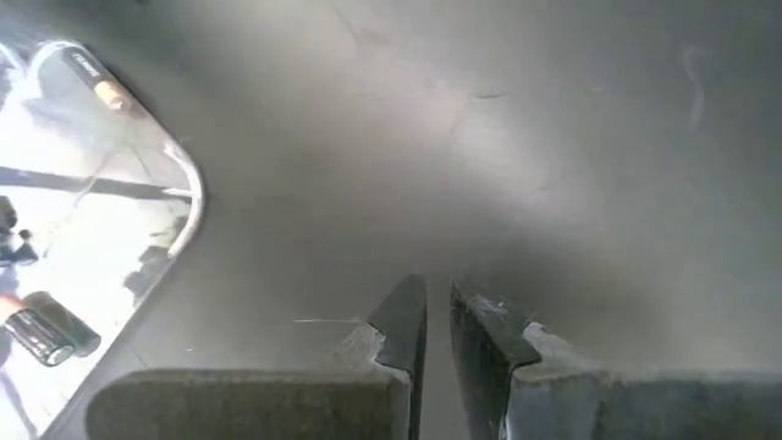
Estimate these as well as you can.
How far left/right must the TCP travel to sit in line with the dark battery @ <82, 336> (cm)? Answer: Maybe 17.5 cm to the left.
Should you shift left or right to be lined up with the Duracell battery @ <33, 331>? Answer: Pretty sure it's left.
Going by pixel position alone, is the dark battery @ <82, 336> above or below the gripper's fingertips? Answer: The dark battery @ <82, 336> appears below the gripper's fingertips in the image.
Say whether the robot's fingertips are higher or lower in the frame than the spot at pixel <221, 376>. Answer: The robot's fingertips are higher in the frame.
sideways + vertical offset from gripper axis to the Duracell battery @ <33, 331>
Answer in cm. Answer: Go 20.9 cm to the left and 7.6 cm down.
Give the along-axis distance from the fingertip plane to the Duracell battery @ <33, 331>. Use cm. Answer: 8.4 cm in the pointing direction.
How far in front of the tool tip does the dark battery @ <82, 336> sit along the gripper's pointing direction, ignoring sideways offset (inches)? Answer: 3.0 in forward.
